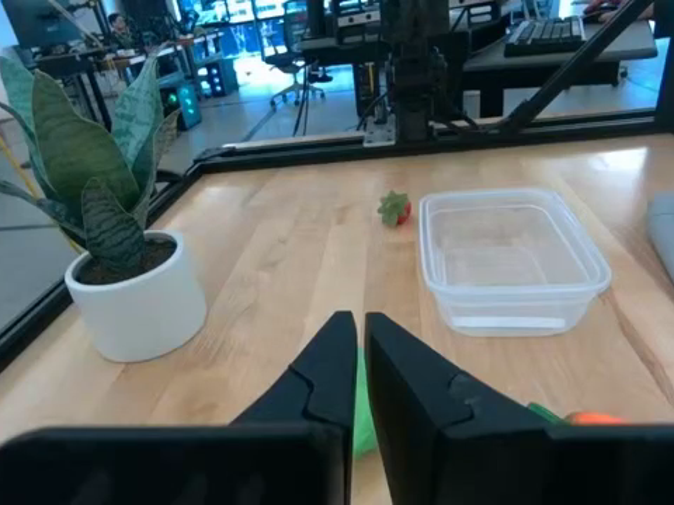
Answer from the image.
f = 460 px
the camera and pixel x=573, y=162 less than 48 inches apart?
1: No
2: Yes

2

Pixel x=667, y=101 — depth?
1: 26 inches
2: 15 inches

1

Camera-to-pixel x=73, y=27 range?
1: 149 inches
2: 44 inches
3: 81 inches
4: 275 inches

1

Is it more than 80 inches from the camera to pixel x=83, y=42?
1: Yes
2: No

1

